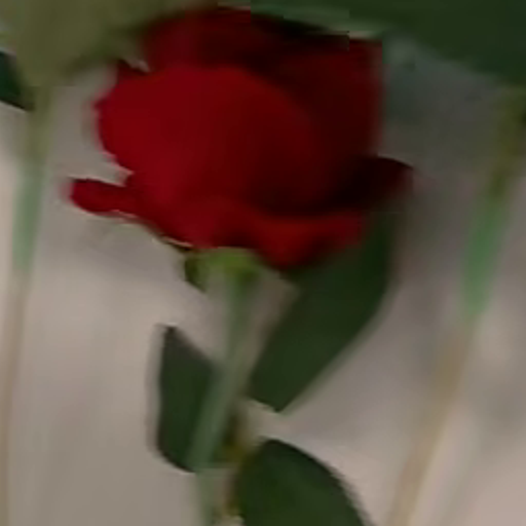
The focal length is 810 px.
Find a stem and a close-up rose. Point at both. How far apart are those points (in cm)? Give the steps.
Stem: pixel (483, 245), depth ≈ 21.4 cm
Close-up rose: pixel (216, 126), depth ≈ 19.0 cm
Difference in the image plane ≈ 7.7 cm
Depth difference = 21.4 − 19.0 = 2.4 cm
Distance = √(difference in the image plane² + depth difference²) = √(7.7² + 2.4²) = 8.1 cm
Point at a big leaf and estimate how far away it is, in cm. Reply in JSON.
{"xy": [296, 510], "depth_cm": 23.3}
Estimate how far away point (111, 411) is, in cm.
28.7
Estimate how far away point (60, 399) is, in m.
0.303
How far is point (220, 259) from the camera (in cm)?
20.4
